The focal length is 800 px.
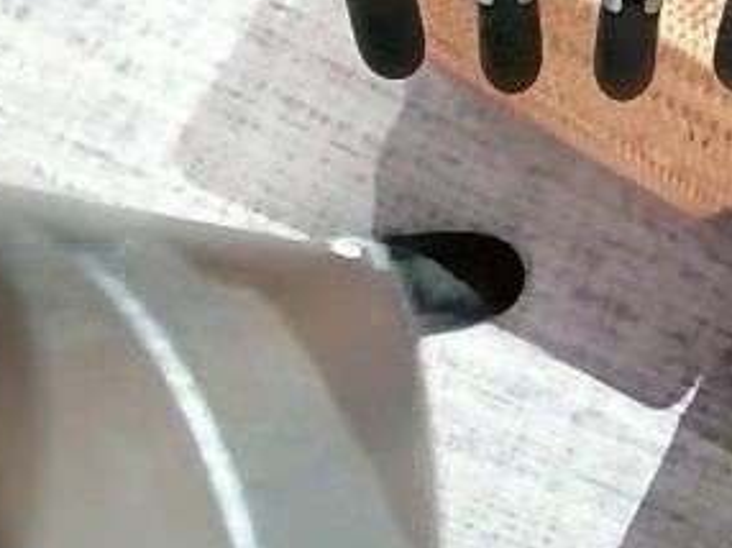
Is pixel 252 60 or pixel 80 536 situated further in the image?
pixel 252 60

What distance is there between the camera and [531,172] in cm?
58.8

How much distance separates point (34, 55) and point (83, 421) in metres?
0.524

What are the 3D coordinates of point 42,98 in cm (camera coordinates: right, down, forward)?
(-20.4, -11.6, 59.0)

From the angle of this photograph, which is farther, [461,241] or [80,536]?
[461,241]

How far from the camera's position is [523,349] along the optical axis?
1.909 ft

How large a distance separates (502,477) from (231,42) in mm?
362

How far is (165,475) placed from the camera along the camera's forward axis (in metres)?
0.126

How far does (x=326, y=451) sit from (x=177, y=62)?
0.486 m

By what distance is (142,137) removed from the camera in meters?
0.589

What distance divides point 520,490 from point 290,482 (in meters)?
0.468

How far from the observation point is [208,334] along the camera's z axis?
0.146 meters

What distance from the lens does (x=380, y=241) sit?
1.906ft

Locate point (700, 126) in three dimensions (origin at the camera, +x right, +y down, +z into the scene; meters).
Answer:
(0.185, -0.083, 0.419)

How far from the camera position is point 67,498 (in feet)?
0.390

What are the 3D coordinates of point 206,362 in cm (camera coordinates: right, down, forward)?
(-2.5, 1.4, 14.2)

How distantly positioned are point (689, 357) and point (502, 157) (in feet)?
0.689

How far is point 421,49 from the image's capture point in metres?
0.174

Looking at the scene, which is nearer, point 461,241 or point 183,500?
point 183,500

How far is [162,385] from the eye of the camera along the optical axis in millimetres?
134

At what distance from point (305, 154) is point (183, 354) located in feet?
1.507
